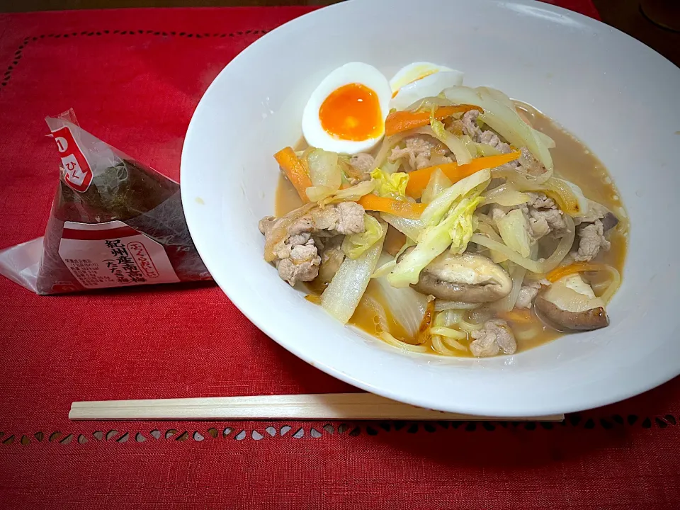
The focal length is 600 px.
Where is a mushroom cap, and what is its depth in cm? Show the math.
Pixel: (464, 279)
Endpoints: (420, 276), (511, 281)
Span in pixels = sqrt((511 - 420)**2 + (281 - 276)**2) = 91 px
Physical span ~ 3.8 cm
Depth = focal length * physical span / span in pixels = 600 * 3.8 / 91 = 25.1 cm
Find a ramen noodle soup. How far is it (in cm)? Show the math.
Pixel: (443, 215)
Endpoints: (276, 159), (619, 272)
Span in pixels = sqrt((619 - 276)**2 + (272 - 159)**2) = 361 px
Physical span ~ 15.8 cm
Depth = focal length * physical span / span in pixels = 600 * 15.8 / 361 = 26.3 cm
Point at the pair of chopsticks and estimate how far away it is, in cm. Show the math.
Pixel: (270, 407)
Endpoints: (72, 407), (561, 414)
Span in pixels = sqrt((561 - 72)**2 + (414 - 407)**2) = 489 px
Physical span ~ 20.3 cm
Depth = focal length * physical span / span in pixels = 600 * 20.3 / 489 = 24.9 cm
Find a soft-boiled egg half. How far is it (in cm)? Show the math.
Pixel: (348, 110)
Endpoints: (317, 147), (379, 71)
Span in pixels = sqrt((379 - 317)**2 + (147 - 71)**2) = 98 px
Physical span ~ 5.1 cm
Depth = focal length * physical span / span in pixels = 600 * 5.1 / 98 = 31.2 cm
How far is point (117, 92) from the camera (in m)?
0.36
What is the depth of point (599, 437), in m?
0.24
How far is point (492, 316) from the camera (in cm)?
26.5
